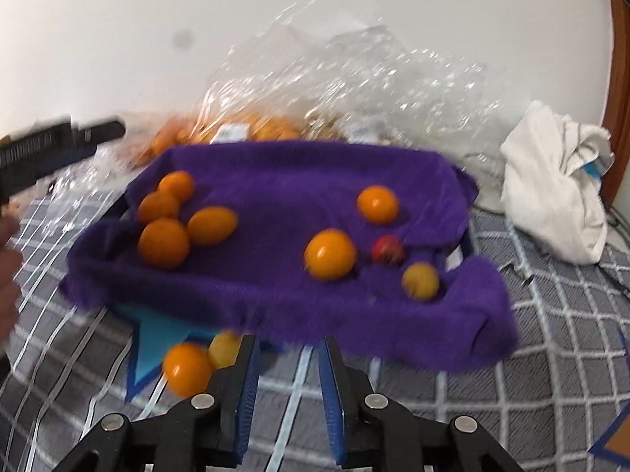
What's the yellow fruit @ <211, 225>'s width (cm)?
4.3
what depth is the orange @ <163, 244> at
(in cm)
21.6
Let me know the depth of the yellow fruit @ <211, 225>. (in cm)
23.5
